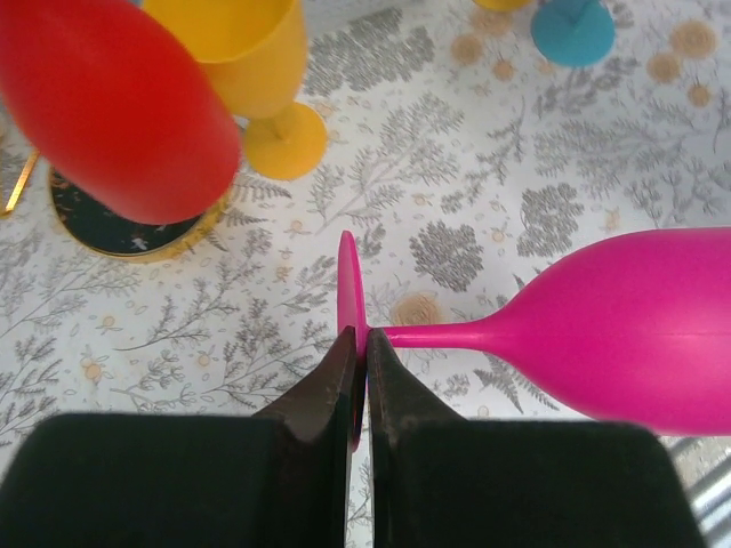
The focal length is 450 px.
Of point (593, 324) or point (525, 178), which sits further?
point (525, 178)

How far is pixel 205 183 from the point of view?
218mm

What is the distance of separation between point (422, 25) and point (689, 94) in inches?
9.71

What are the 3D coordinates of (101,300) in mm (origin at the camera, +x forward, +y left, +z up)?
(373, 226, -18)

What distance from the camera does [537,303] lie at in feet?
0.51

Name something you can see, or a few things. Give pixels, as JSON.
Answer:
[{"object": "pink wine glass", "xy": [617, 343]}, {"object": "wine glass rack", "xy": [114, 234]}]

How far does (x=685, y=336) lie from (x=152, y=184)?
212 mm

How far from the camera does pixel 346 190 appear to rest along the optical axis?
0.38 m

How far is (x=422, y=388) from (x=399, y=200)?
0.30 meters

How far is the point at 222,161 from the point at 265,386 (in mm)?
199

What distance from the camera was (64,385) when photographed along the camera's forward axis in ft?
1.19

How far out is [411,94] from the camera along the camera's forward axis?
1.305 feet

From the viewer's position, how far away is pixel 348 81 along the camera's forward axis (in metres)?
0.40

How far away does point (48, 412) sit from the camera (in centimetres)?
35.8

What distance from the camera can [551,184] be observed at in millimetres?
379

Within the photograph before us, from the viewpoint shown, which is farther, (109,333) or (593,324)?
(109,333)

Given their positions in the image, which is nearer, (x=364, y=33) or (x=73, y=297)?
(x=73, y=297)

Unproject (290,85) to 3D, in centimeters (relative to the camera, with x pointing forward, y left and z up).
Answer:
(27.8, 4.9, 12.3)
